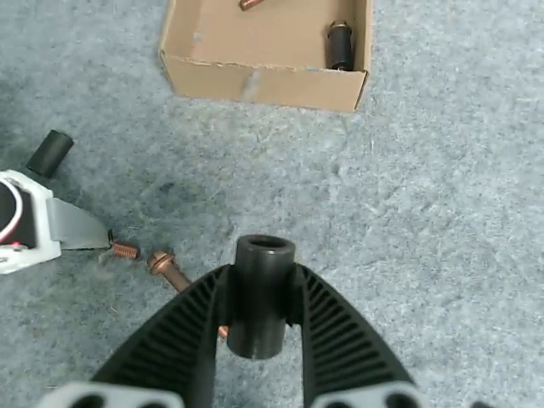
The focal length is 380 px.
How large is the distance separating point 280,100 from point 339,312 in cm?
23.3

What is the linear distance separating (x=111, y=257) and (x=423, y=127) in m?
0.258

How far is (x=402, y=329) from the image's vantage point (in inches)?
10.14

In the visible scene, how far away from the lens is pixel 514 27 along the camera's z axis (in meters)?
0.345

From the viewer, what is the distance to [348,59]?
0.311 m

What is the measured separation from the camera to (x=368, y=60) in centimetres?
27.2

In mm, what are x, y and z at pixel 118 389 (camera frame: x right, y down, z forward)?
(-31, 35, 72)

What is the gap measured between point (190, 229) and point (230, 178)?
0.049 meters

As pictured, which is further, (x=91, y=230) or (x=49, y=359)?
(x=49, y=359)

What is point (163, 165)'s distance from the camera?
298mm

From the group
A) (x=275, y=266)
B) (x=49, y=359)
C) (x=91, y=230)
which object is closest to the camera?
(x=275, y=266)

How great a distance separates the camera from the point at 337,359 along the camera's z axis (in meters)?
0.088

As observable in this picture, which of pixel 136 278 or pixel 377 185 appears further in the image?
pixel 377 185

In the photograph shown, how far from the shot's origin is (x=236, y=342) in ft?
0.408

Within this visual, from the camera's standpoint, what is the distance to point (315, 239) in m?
0.278

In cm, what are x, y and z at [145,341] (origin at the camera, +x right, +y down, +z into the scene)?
(-3.1, 3.1, 8.8)

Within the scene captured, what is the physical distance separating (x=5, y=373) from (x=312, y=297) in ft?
0.815

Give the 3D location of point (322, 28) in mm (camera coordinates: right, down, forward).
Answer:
(36, -156, 341)

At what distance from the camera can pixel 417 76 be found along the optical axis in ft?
1.071

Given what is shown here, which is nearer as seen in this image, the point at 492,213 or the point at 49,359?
the point at 49,359

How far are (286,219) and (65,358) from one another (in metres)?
0.174

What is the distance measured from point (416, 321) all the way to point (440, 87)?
0.634 ft

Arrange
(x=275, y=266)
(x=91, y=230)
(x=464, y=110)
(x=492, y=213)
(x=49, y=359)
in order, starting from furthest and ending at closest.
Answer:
(x=464, y=110), (x=492, y=213), (x=49, y=359), (x=91, y=230), (x=275, y=266)
